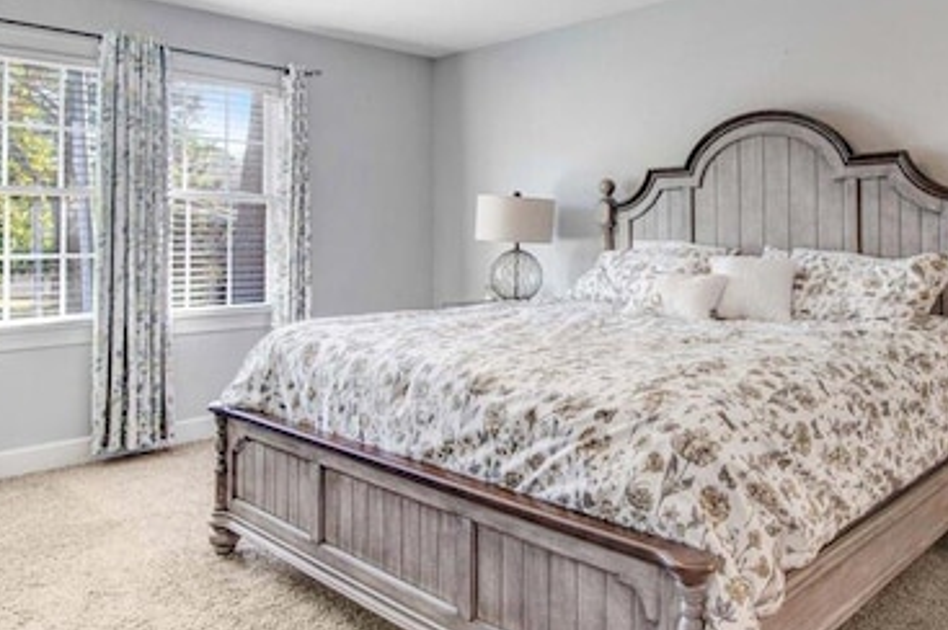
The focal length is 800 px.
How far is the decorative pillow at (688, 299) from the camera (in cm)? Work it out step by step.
Opposite edges: (657, 295), (722, 295)
Actual size ~ 28.6 cm
Size in pixels = 722 - 657 = 65 px
Distance from the camera = focal length * actual size / size in pixels = 800 * 28.6 / 65 = 352.0 cm
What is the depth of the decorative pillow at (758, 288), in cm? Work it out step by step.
Opposite edges: (711, 273), (795, 273)
Actual size ~ 36.7 cm
Size in pixels = 795 - 711 = 84 px
Distance from the camera = focal length * actual size / size in pixels = 800 * 36.7 / 84 = 349.5 cm
